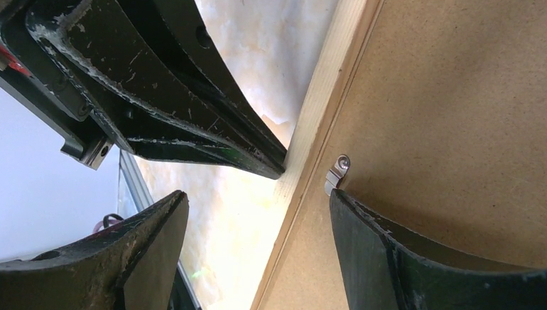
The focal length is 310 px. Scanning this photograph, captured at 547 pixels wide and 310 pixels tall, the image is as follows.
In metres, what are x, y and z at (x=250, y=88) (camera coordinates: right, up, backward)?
(-0.017, 0.048, -0.221)

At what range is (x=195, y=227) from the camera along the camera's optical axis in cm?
33.0

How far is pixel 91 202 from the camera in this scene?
617 mm

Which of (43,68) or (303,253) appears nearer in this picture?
(43,68)

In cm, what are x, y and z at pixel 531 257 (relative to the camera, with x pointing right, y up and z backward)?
(7.9, -3.1, -9.5)

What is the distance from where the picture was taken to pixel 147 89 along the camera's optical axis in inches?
4.16

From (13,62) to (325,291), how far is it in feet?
0.54

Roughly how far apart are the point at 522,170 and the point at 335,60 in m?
0.08

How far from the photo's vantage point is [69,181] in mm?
563

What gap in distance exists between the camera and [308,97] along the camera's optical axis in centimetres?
14.8

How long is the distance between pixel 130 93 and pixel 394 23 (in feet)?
0.33

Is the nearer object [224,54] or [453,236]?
[453,236]

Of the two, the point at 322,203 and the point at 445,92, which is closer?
the point at 445,92

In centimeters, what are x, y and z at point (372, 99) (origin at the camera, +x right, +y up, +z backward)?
(4.2, 2.4, -13.2)

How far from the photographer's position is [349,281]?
117 mm

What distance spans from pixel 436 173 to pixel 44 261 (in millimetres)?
121

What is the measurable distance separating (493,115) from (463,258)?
0.05 meters

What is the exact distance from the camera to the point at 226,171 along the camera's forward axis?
0.26 meters

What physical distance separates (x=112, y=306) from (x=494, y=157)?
0.390 ft

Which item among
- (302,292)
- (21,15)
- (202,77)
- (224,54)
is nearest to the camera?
(21,15)

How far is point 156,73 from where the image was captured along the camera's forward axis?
0.354ft

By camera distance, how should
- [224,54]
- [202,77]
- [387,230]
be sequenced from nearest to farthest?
1. [387,230]
2. [202,77]
3. [224,54]

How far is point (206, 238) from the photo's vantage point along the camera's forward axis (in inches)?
12.31
